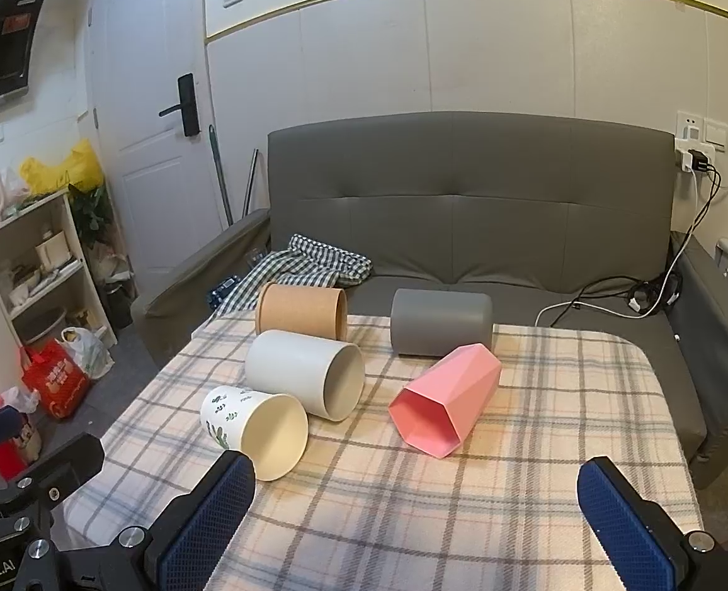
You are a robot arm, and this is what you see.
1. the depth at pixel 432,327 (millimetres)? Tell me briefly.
379 mm or so.
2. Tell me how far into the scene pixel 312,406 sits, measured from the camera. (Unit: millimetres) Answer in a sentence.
Pixel 312,406 sits about 321 mm away.
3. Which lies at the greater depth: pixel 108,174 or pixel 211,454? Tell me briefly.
pixel 108,174
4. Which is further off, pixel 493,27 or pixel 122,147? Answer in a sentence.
That would be pixel 122,147.
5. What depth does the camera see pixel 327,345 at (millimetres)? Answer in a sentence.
It's 336 mm away.
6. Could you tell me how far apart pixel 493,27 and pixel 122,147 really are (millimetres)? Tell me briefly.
roughly 1644 mm
